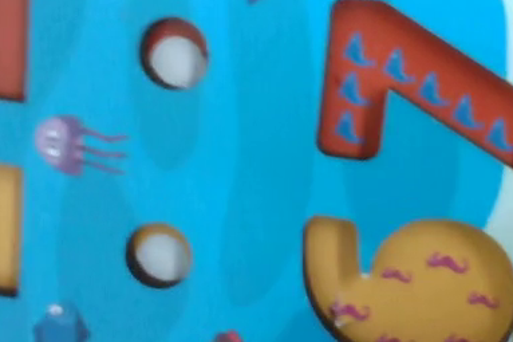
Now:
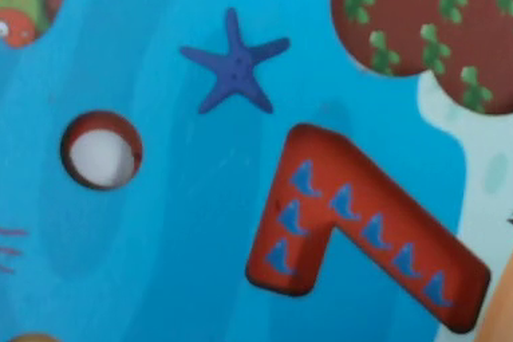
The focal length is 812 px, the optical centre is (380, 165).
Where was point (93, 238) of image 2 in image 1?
[180, 133]
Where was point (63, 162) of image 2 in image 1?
[145, 70]
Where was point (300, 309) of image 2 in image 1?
[372, 171]
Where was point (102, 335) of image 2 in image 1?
[205, 217]
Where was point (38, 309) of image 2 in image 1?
[148, 201]
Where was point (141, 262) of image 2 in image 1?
[225, 148]
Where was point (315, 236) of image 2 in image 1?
[375, 103]
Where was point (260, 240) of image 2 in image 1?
[325, 113]
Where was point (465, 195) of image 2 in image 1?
[509, 37]
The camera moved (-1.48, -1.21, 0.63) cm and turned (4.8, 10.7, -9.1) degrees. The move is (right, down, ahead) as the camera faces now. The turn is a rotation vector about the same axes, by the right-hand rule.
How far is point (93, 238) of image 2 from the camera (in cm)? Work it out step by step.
Match in image 1: (180, 133)
Lens distortion: small
Without the rotation = (180, 133) rotated by (-4.8, -10.7, 9.1) degrees = (13, 155)
Parallax in y = 155 - 238 = -83 px
Pixels from centre = 155 - 165 = -10 px
Depth = (focal length · move down - pixels from centre · move ahead) / parallax = (812 · (-1.21) - (-10) · 0.63) / (-83) = (-982.52 - (-6.3)) / (-83) = -976.22 / (-83) = 11.8 cm
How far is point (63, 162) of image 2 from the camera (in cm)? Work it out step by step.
Match in image 1: (145, 70)
Lens distortion: small
Without the rotation = (145, 70) rotated by (-4.8, -10.7, 9.1) degrees = (-13, 83)
Parallax in y = 83 - 162 = -79 px
Pixels from centre = 83 - 165 = -82 px
Depth = (focal length · move down - pixels from centre · move ahead) / parallax = (812 · (-1.21) - (-82) · 0.63) / (-79) = (-982.52 - (-51.66)) / (-79) = -930.86 / (-79) = 11.8 cm
